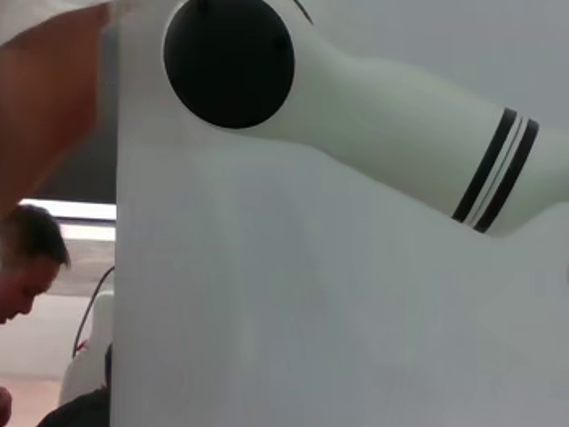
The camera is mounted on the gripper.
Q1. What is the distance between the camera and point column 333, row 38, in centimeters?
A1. 72.2 cm

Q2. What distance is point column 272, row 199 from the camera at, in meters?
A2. 0.737 m

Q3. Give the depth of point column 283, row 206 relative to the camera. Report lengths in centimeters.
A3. 73.6 cm

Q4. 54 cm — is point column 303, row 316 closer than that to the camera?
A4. nope

